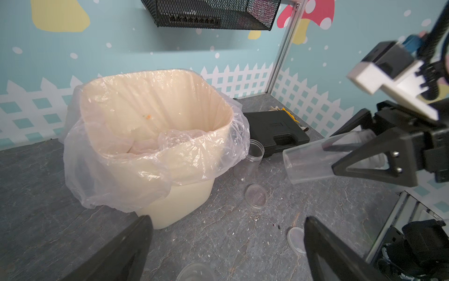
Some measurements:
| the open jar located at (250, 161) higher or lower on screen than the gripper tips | Higher |
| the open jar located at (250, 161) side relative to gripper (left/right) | Right |
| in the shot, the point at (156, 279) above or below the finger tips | Below |
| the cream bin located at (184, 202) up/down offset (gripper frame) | 17 cm down |
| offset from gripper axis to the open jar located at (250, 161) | 6 cm right, then 16 cm down |
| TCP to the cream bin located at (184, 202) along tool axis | 17 cm |
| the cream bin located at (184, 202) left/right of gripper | Left |
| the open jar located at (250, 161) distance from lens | 42 cm |
